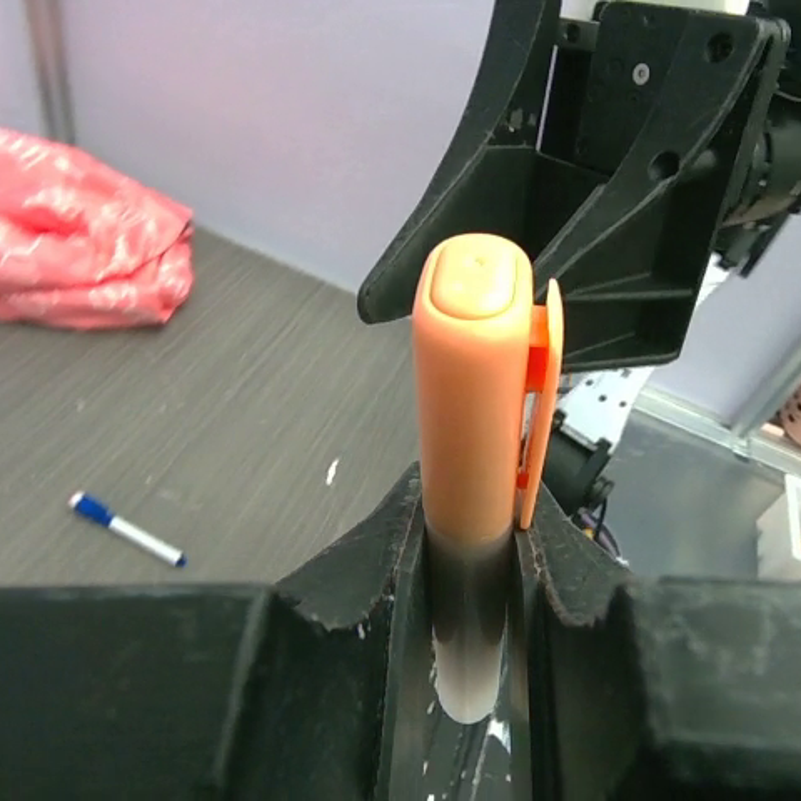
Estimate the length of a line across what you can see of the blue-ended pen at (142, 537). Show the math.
Real size ≈ 11.0 cm
Edge pixels: (72, 497), (185, 562)
Size in the image = √((185 - 72)² + (562 - 497)²) = 130 px
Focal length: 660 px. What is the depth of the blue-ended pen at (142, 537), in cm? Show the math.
Distance from the camera = focal length · real size / size in the image = 660 · 11.0 / 130 = 55.8 cm
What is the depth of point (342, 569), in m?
0.085
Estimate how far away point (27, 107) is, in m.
0.839
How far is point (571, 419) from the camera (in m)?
0.568
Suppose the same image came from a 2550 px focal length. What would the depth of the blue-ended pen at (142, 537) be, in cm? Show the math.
Distance from the camera = focal length · real size / size in the image = 2550 · 11.0 / 130 = 215.8 cm
